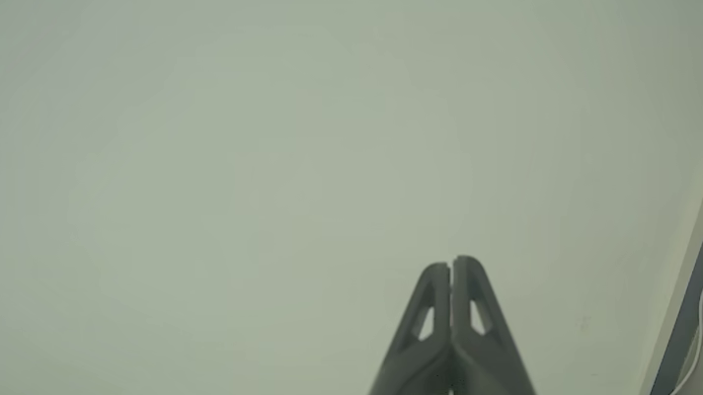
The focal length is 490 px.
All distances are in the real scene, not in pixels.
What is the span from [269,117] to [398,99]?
0.546 ft

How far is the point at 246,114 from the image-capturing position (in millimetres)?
663

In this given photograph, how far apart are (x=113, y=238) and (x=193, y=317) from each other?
16.8 centimetres

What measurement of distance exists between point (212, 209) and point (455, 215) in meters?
0.343

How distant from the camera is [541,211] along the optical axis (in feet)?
2.296

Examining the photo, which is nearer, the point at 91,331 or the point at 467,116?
the point at 467,116

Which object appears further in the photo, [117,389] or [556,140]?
[117,389]

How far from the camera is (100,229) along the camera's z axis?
0.756 m

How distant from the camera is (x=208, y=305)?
810 mm

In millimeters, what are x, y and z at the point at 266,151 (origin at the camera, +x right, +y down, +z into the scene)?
(-111, -60, 687)

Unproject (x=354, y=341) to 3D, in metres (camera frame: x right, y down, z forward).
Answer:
(0.004, 0.244, 0.830)

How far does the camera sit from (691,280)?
0.725m

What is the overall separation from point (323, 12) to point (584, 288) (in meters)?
0.577

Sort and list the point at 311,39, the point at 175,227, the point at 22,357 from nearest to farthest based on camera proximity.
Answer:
1. the point at 311,39
2. the point at 175,227
3. the point at 22,357

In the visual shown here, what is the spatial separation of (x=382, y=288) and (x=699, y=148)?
0.525 meters

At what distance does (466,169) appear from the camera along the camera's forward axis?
678 millimetres

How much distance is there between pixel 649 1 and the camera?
56.2 centimetres

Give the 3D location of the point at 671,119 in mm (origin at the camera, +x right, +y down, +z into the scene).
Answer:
(444, -112, 622)

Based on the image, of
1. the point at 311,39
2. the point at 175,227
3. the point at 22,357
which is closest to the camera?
the point at 311,39

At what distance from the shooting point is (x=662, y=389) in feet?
2.733

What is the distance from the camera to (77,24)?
0.626 m

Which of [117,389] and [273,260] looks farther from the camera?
[117,389]

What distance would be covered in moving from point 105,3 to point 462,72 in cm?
41.4
